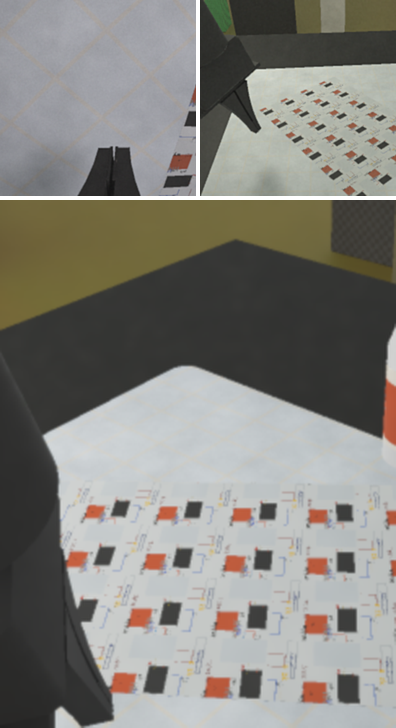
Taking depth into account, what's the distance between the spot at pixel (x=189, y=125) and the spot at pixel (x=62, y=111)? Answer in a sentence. In the real scene, the spot at pixel (x=189, y=125) and the spot at pixel (x=62, y=111) are separated by 0.083 m, point to point.
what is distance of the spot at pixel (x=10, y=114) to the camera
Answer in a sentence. The spot at pixel (x=10, y=114) sits 0.191 m from the camera.
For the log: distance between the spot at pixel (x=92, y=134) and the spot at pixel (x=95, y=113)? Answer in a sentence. The straight-line distance between the spot at pixel (x=92, y=134) and the spot at pixel (x=95, y=113) is 0.015 m.
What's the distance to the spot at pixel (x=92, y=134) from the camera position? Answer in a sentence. The range from the camera to the spot at pixel (x=92, y=134) is 0.207 m.
